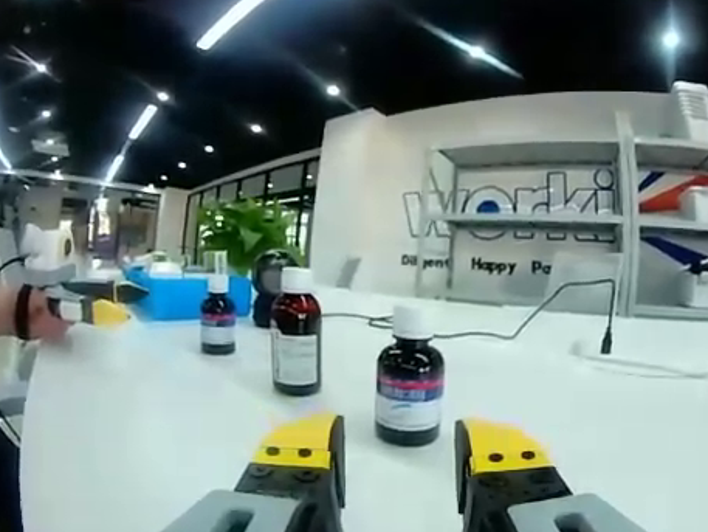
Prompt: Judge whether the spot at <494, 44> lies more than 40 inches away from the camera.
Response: yes

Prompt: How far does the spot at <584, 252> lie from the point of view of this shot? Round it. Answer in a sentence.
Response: From the lens, the spot at <584, 252> is about 2.10 meters away.

